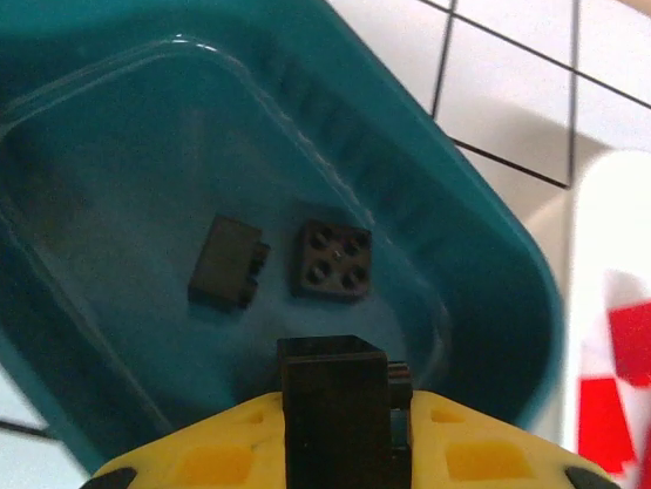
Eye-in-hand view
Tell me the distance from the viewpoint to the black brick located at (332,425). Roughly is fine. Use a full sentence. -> The black brick located at (332,425) appears at a camera distance of 8 cm.
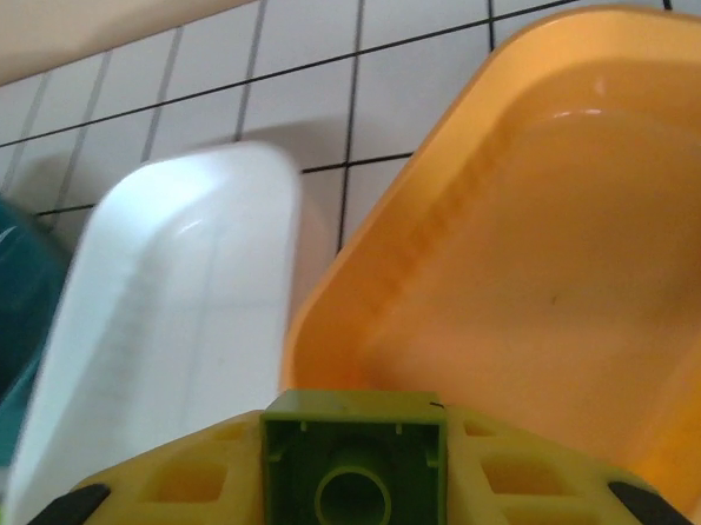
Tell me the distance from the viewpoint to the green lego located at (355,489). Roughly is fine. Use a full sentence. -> The green lego located at (355,489) appears at a camera distance of 8 cm.
